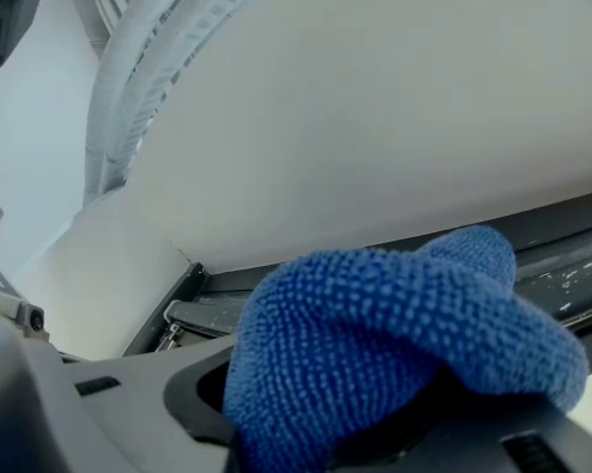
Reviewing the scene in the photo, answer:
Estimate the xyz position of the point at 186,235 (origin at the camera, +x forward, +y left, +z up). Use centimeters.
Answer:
(35.7, 23.4, 0.3)

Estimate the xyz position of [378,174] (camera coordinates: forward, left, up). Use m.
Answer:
(0.164, -0.080, 0.062)

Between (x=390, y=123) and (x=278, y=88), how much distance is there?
0.341 ft

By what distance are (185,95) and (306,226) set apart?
0.725 feet

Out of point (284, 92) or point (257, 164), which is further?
point (257, 164)

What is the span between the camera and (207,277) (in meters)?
0.431

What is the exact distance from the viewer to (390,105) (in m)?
0.122

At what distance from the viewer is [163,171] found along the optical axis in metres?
0.253

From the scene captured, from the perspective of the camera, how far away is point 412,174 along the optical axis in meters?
0.151

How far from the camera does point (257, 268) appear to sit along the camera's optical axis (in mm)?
330

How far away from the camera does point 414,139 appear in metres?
0.132

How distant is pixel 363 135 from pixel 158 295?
0.492 m

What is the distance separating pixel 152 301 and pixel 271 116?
444mm

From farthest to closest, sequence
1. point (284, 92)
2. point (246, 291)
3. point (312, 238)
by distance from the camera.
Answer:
point (246, 291)
point (312, 238)
point (284, 92)

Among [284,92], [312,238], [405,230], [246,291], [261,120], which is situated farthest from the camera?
[246,291]

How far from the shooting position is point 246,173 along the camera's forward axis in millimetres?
212

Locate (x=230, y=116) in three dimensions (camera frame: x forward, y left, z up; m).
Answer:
(0.169, 0.070, 0.128)

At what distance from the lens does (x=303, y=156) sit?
0.177 metres

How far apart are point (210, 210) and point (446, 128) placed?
31.6cm

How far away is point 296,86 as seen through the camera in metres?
0.134

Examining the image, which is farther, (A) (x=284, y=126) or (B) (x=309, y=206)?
(B) (x=309, y=206)

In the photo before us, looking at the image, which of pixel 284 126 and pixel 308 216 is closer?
pixel 284 126

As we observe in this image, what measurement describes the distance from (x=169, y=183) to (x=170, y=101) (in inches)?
5.43
